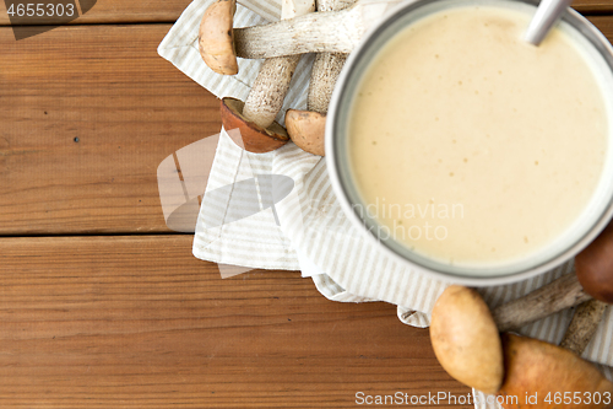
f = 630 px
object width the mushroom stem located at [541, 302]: 17 mm.
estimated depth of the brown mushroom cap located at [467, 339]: 355 mm.
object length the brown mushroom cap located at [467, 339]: 64 mm.
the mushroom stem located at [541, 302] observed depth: 376 mm.
